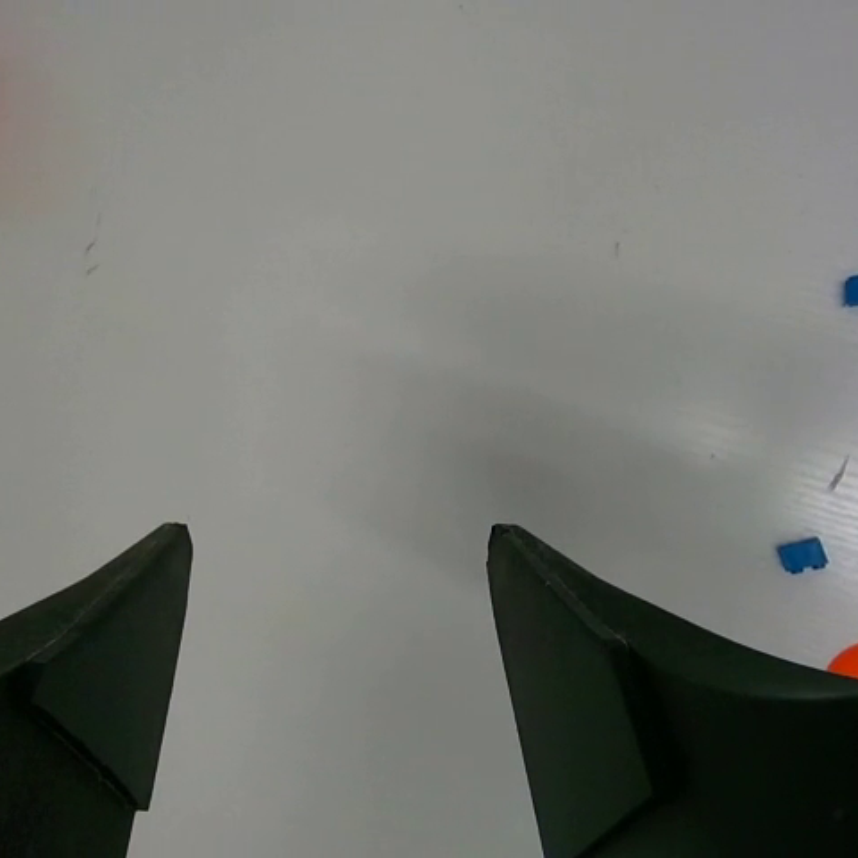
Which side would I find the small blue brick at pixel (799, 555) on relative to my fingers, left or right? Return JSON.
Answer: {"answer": "right"}
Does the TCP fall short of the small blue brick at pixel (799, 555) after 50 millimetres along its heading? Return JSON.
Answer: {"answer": true}
